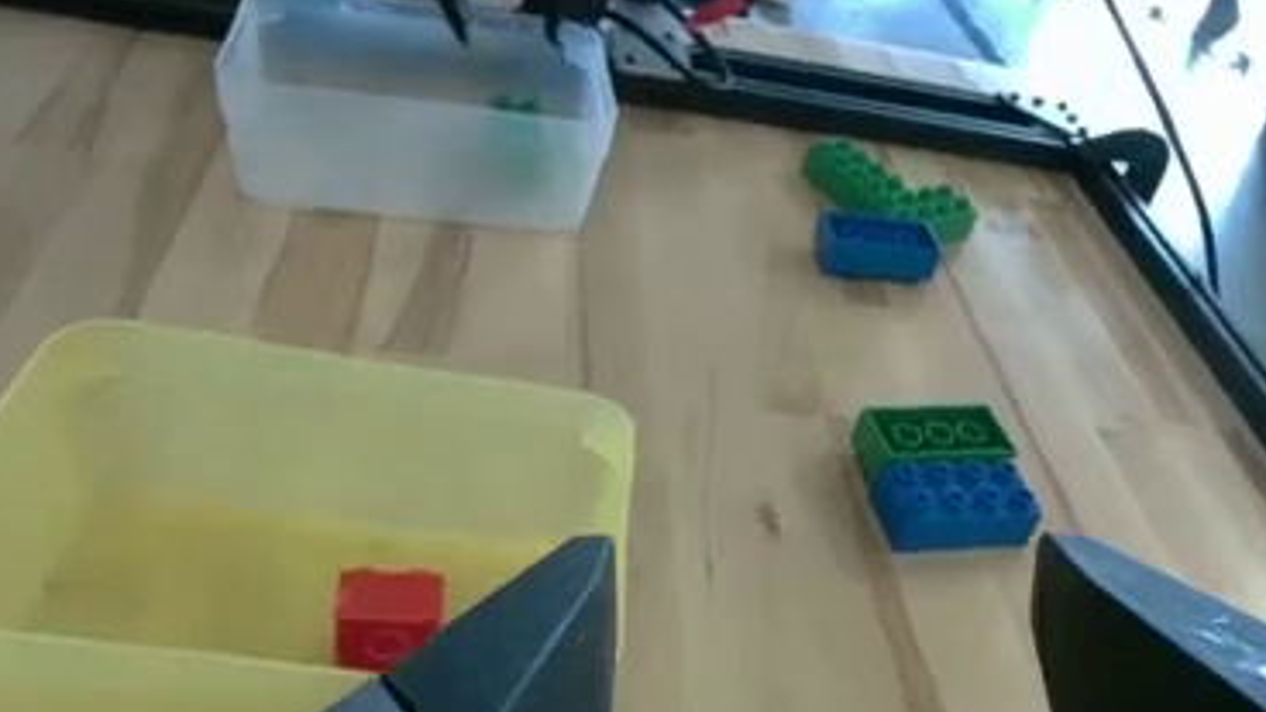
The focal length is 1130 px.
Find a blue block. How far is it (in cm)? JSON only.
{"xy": [872, 245], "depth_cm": 60.6}
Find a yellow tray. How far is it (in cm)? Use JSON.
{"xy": [190, 466], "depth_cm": 38.4}
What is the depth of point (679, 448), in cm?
47.2
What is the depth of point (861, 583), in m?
0.44
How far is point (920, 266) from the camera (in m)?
0.62
